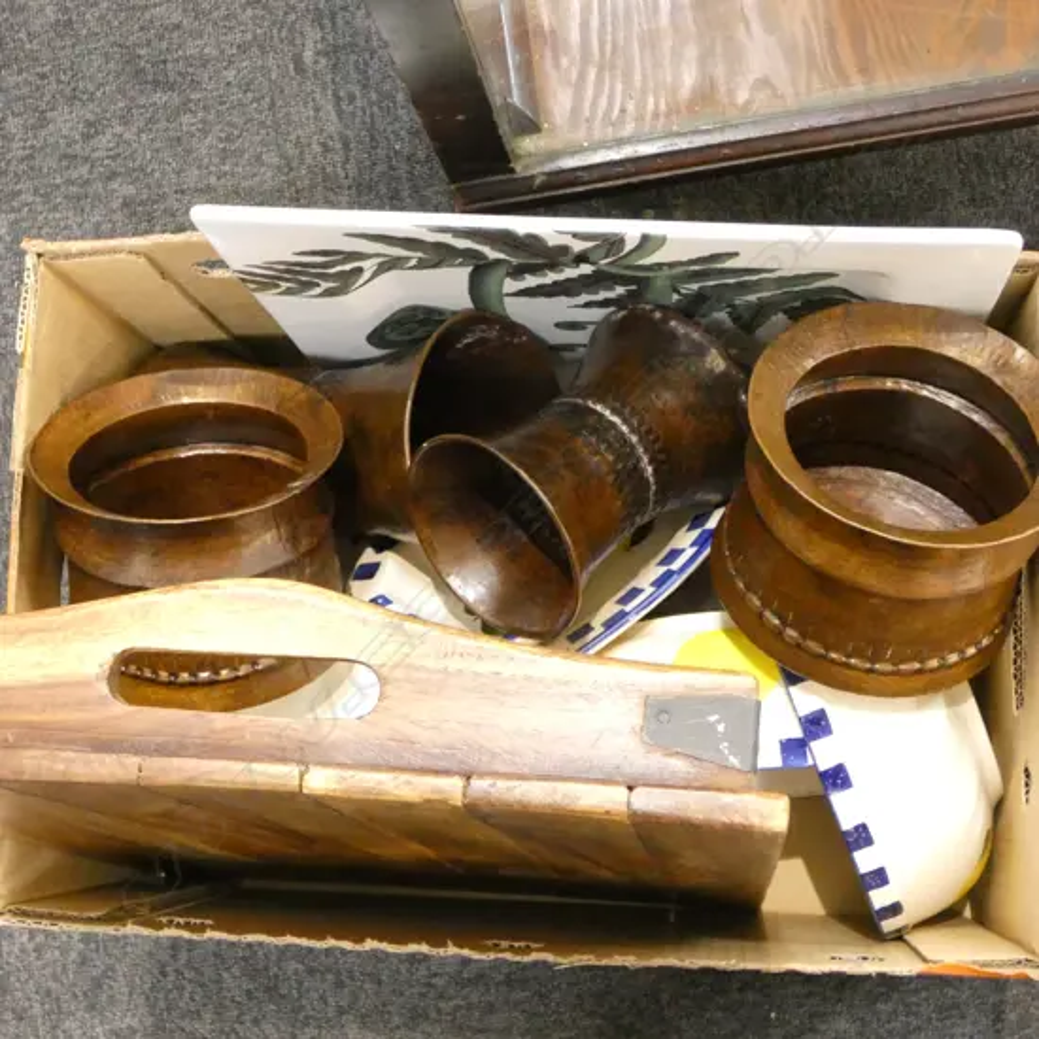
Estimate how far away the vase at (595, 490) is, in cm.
110.8
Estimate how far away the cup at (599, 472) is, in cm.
110.8
